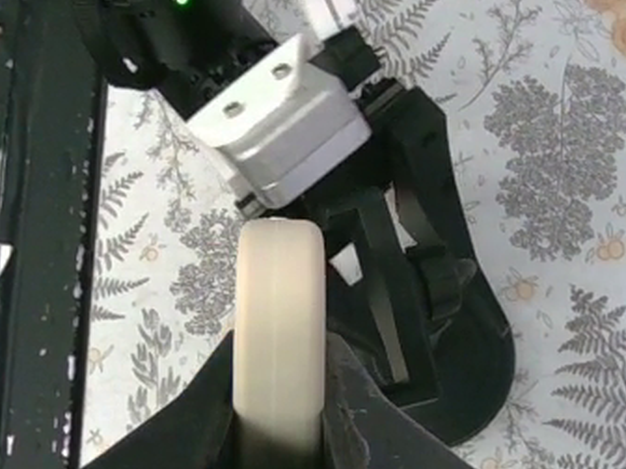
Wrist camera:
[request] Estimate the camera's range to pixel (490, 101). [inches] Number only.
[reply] 20.5
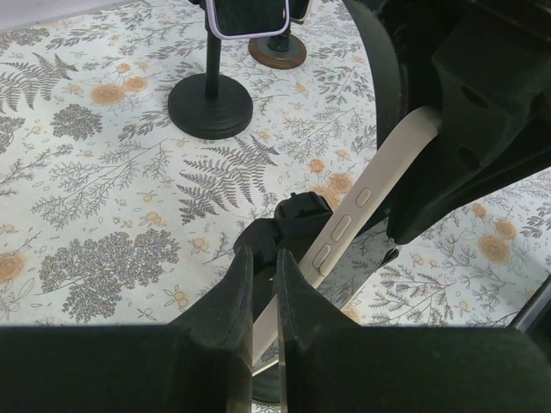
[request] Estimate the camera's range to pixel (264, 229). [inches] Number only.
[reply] 6.0
